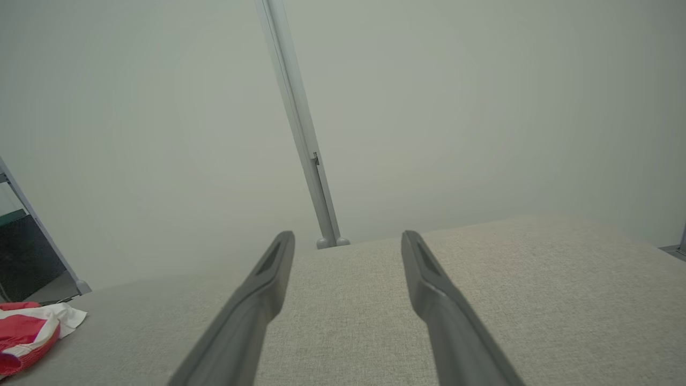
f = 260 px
camera to the point at x=351, y=207 distance pls
[millimeters] A rough figure will do. Leave out the unit. Answer: 772
Report the depth value at the point at x=184, y=106. [millimeters] A rough figure will do. Leave out the unit. Answer: 711
Which is farther out, the point at x=478, y=41 or the point at x=358, y=370? Answer: point at x=478, y=41
How far is the point at x=496, y=162 from where the picture was taken, in millimeters? A rough figure will do. Leave out the unit. Answer: 672
